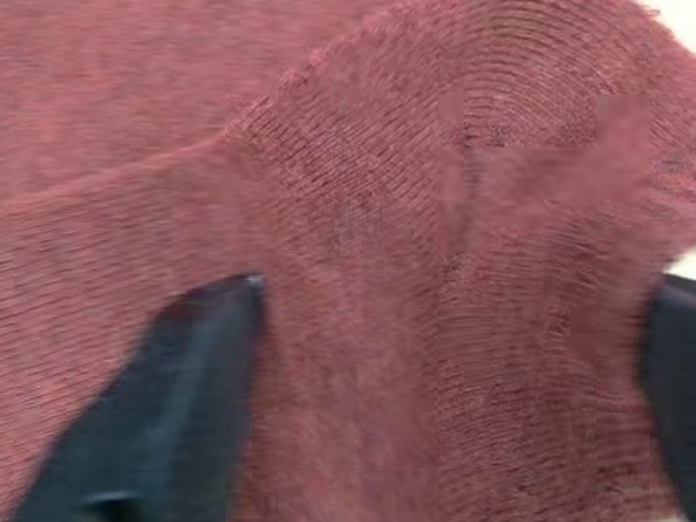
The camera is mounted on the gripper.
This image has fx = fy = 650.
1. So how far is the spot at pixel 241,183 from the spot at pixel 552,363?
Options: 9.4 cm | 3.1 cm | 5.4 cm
5.4 cm
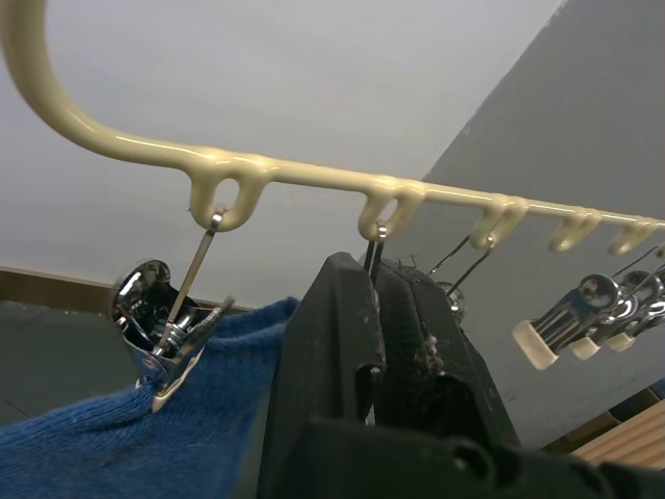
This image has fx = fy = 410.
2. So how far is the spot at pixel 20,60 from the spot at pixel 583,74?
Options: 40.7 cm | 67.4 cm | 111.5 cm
67.4 cm
